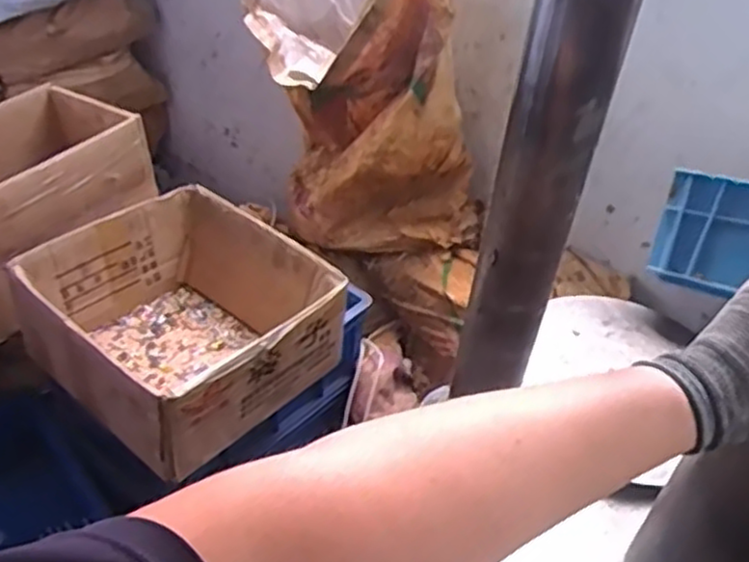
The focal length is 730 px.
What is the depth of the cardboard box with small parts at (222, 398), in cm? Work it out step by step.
Endpoints: (72, 399), (289, 238)
True span ≈ 33.7 cm
Span in pixels = √((289 − 72)² + (399 − 238)²) = 270 px
Distance from the camera = focal length × true span / span in pixels = 730 × 33.7 / 270 = 91.1 cm
